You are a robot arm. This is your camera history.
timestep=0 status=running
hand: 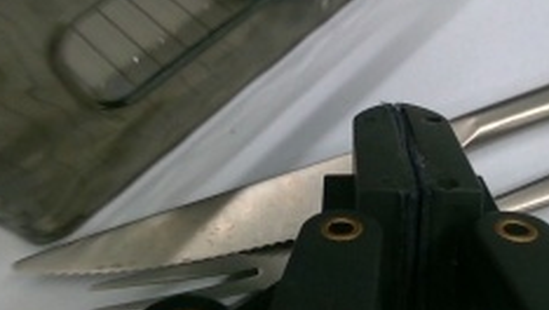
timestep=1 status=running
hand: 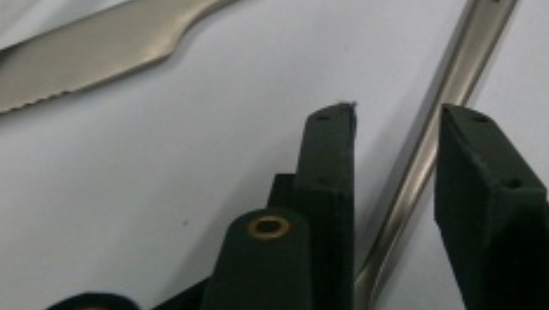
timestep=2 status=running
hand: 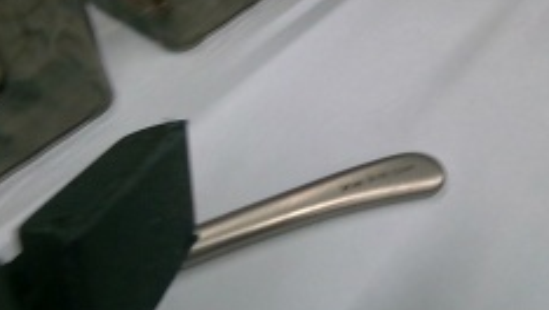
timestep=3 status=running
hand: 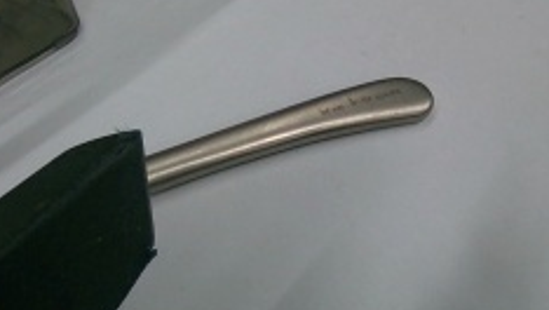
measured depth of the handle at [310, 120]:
7 inches
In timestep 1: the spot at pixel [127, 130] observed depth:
5 inches
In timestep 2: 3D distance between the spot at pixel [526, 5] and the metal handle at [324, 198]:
7 inches
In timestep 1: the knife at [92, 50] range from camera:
6 inches
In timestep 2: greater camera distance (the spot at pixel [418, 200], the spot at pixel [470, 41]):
The spot at pixel [470, 41]
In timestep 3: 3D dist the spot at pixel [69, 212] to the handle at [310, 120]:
4 inches
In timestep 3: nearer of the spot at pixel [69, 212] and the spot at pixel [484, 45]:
The spot at pixel [69, 212]
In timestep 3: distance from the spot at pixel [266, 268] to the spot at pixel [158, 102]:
3 inches
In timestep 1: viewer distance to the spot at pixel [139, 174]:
5 inches
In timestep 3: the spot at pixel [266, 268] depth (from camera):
6 inches
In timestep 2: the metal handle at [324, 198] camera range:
7 inches
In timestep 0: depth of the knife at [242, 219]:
6 inches
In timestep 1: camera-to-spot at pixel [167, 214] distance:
5 inches
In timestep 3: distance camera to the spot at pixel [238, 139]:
6 inches
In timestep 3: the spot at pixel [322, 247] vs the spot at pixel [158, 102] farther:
The spot at pixel [158, 102]
